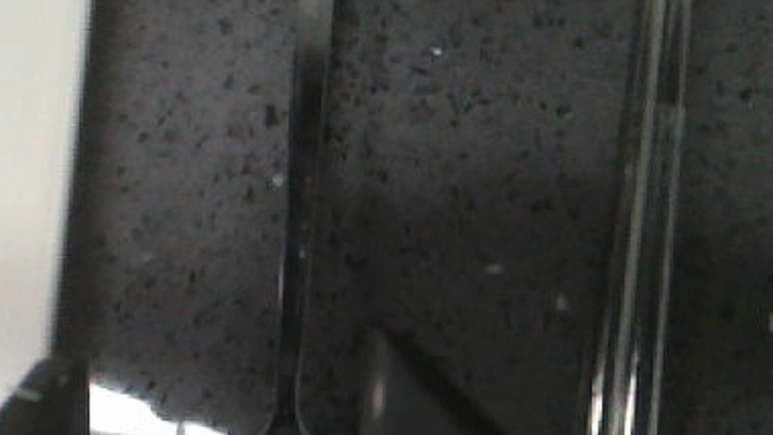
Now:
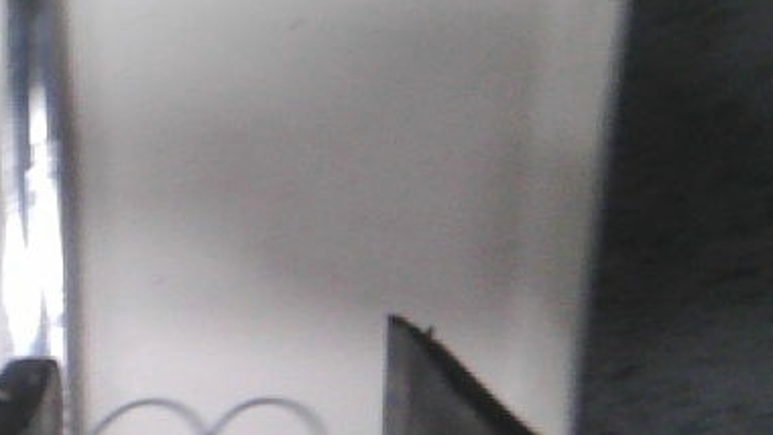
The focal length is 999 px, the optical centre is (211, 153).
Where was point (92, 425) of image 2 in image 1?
out of view
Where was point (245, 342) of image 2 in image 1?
out of view
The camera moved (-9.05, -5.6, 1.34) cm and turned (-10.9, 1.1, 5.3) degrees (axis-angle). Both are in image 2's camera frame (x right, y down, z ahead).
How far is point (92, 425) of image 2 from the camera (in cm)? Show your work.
In image 1: out of view, so can't triangulate
Estimated depth ≈ 18.6 cm
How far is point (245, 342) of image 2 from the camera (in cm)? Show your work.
In image 1: out of view, so can't triangulate
Estimated depth ≈ 18.2 cm
